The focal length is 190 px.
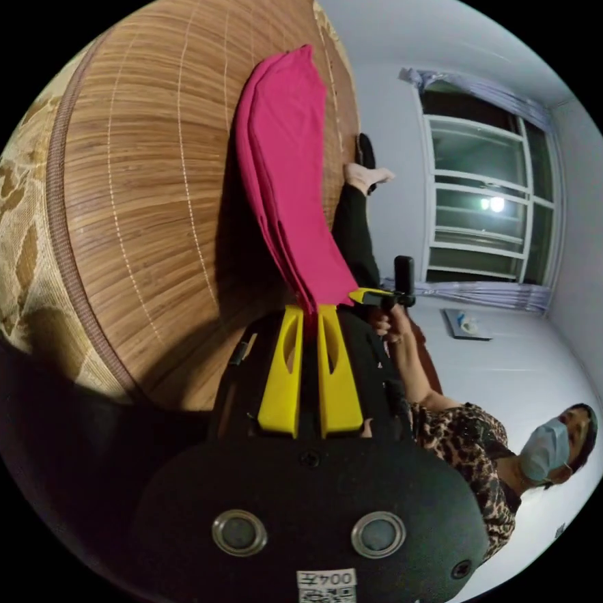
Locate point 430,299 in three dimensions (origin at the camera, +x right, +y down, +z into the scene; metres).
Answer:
(1.750, -0.044, 2.260)

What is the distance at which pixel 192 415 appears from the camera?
167 millimetres

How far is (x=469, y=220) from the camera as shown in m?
1.746

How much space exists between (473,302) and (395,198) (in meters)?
1.710

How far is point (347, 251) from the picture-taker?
57.7cm

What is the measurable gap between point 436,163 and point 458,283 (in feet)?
4.982

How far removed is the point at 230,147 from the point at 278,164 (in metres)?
0.097

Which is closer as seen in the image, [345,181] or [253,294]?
[253,294]

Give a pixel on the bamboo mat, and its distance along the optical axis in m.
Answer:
(149, 201), 0.116 m

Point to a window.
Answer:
(484, 201)

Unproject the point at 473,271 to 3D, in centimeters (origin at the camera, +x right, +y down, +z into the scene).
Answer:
(233.4, -43.9, 196.1)

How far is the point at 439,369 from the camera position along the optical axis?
136.8 centimetres

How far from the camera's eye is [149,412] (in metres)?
0.121

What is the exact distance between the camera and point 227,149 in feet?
0.589

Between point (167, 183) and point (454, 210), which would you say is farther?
point (454, 210)

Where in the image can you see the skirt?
(289,173)

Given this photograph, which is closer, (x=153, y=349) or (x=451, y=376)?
(x=153, y=349)

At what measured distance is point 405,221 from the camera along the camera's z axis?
1.988 metres

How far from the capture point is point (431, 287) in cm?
212.9

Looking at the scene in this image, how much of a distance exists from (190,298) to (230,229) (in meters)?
0.094
